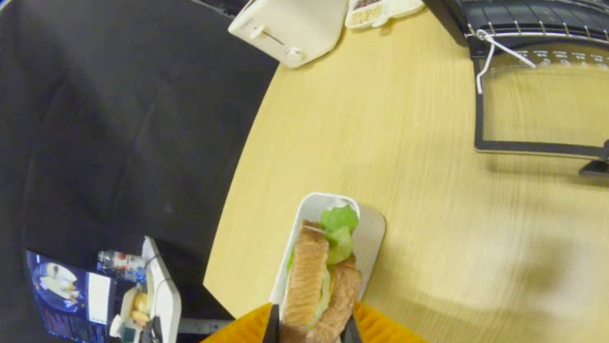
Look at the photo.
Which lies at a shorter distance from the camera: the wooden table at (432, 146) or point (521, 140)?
It looks like point (521, 140) is nearer.
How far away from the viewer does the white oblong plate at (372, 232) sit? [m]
The depth is 0.218m.
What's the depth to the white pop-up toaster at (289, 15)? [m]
About 0.328m from the camera.
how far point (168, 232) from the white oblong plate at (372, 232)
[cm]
Close to 91.8cm.
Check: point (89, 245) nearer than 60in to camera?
yes
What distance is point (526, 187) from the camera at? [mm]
Depth: 150mm.
